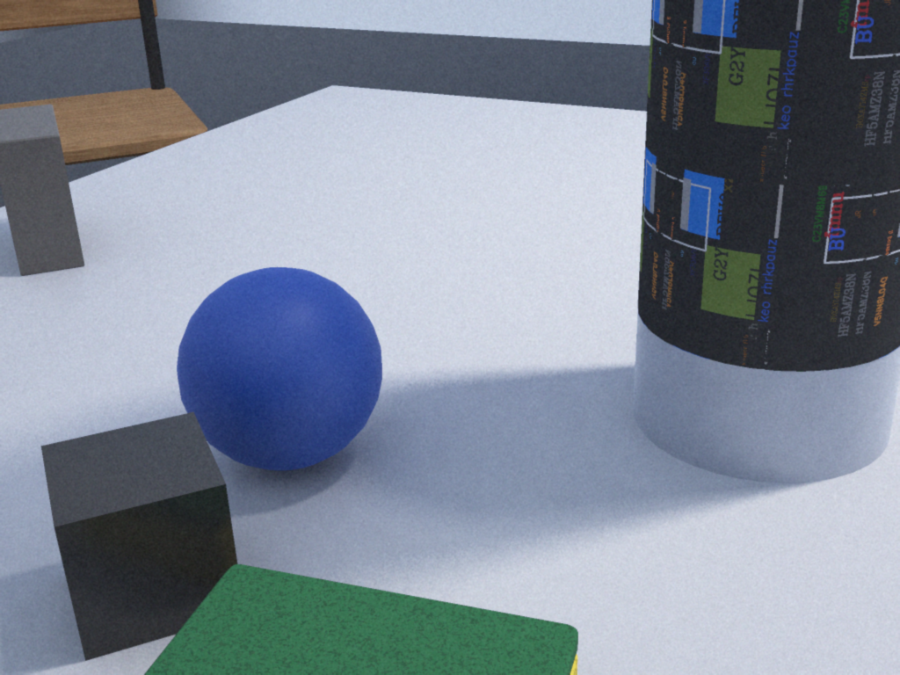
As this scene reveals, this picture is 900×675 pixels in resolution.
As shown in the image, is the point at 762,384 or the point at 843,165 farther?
the point at 762,384

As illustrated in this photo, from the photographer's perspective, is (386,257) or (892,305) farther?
(386,257)

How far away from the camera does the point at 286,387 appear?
1.032 feet

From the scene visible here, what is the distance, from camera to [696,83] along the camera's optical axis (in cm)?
30.0

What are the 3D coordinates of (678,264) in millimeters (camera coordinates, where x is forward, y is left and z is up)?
(326, -71, 22)

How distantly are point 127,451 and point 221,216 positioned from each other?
32.9cm

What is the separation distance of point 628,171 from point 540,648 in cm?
45.8

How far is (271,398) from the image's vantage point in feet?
1.033

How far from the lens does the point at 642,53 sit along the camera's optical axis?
470.9 centimetres

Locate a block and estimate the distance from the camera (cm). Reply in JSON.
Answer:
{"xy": [138, 529], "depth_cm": 26.4}

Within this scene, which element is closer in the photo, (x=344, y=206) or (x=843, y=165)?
(x=843, y=165)

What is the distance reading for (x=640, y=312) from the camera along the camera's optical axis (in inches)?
14.07

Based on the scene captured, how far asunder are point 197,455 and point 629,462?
145mm

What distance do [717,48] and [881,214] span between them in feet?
0.221

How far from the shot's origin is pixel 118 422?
38.6 centimetres

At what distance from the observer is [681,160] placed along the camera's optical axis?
0.313 m

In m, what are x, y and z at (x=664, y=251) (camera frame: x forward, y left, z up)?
(0.330, -0.067, 0.027)

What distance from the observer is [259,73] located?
4583 mm

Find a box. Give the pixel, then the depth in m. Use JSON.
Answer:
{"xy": [37, 192], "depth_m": 0.509}
